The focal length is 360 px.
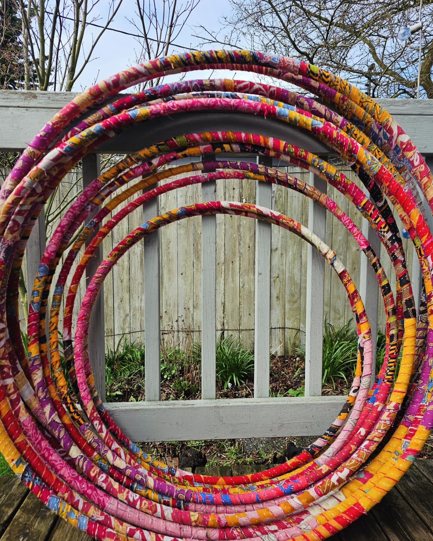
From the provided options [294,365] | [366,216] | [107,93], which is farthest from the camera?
[294,365]

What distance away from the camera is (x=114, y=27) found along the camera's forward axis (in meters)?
2.31

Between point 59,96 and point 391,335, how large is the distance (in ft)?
4.04

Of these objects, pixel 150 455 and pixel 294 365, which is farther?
pixel 294 365

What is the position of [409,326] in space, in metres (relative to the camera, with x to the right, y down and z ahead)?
(0.52, 0.15, 0.97)

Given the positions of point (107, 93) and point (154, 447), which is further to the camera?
point (154, 447)

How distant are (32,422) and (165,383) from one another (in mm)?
1762

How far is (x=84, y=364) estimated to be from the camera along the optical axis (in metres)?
1.11

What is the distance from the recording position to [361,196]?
104cm

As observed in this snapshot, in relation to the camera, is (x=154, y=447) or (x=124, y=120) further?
(x=154, y=447)

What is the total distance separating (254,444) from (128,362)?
3.91ft

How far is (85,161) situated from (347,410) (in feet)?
3.79

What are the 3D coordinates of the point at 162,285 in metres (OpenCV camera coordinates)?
(-0.48, 0.14, 3.22)

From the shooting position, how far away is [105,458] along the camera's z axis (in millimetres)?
1061

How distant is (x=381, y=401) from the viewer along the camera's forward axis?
1029 mm

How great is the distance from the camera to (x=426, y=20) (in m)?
3.38

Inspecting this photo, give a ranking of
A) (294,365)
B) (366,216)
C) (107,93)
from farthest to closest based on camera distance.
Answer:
(294,365)
(366,216)
(107,93)

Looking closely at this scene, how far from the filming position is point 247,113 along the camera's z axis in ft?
3.62

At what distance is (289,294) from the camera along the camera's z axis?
11.0ft

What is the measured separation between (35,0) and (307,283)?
2022 mm

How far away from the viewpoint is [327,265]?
349 cm

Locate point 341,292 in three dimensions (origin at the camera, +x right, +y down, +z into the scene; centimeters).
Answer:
(116, 20, 333)

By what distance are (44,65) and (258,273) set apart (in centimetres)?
162
